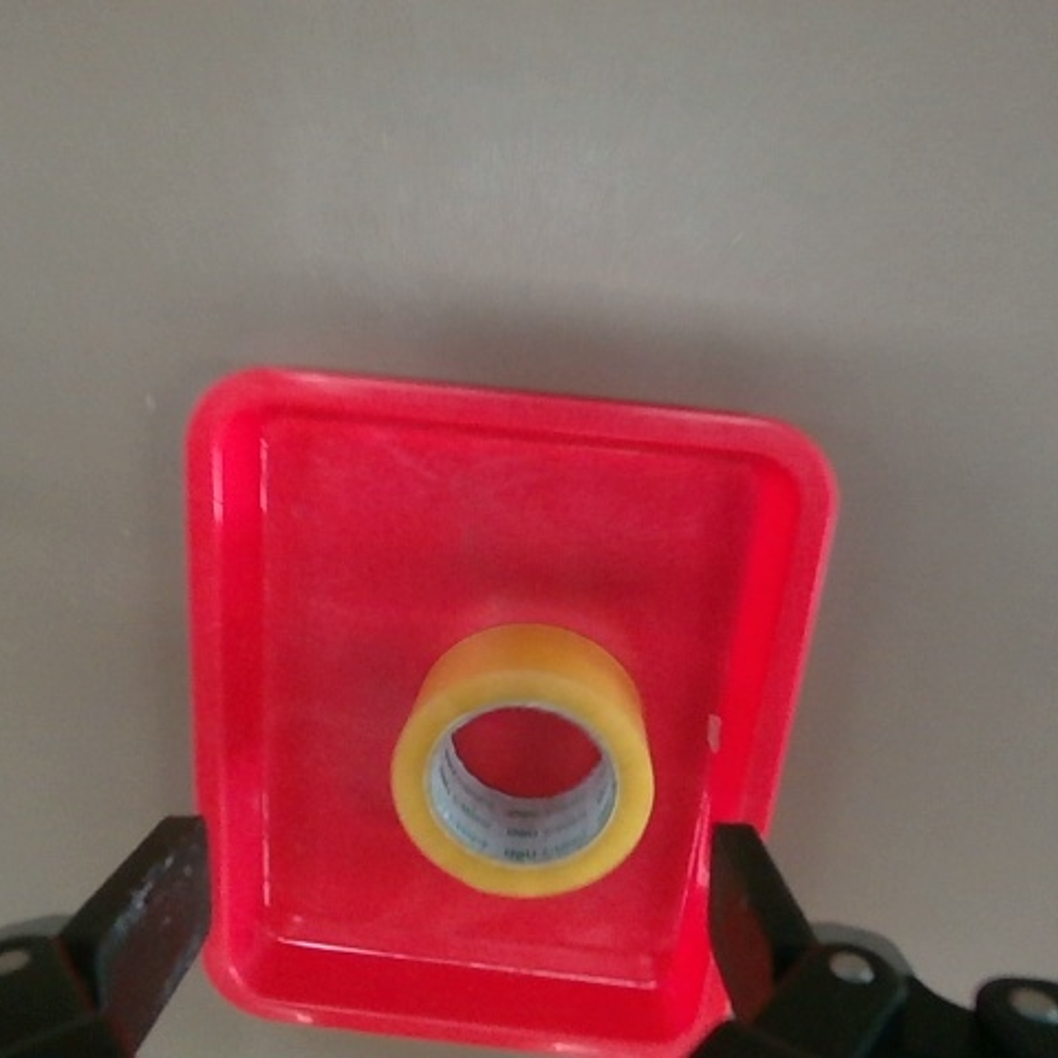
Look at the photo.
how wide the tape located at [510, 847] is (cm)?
11.0 centimeters
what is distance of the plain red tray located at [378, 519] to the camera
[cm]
38.6 centimeters
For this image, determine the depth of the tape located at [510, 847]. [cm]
38.7 centimeters
